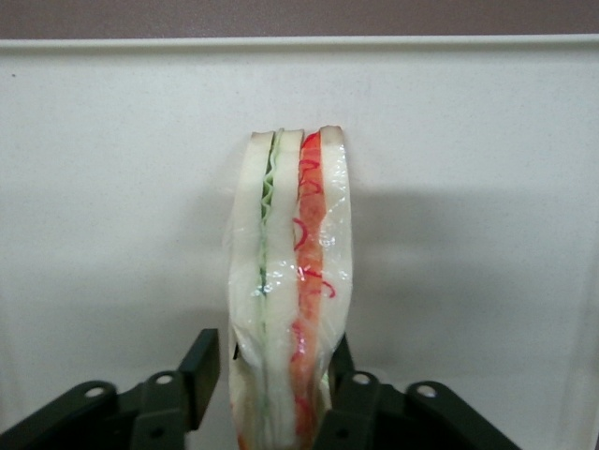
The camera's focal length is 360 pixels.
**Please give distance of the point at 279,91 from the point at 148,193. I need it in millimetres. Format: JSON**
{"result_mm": 89}

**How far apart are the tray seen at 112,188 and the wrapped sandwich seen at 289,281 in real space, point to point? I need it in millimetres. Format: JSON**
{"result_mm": 121}

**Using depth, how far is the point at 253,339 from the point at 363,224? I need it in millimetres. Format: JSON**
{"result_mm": 95}

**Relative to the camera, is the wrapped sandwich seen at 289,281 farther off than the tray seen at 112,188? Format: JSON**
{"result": false}

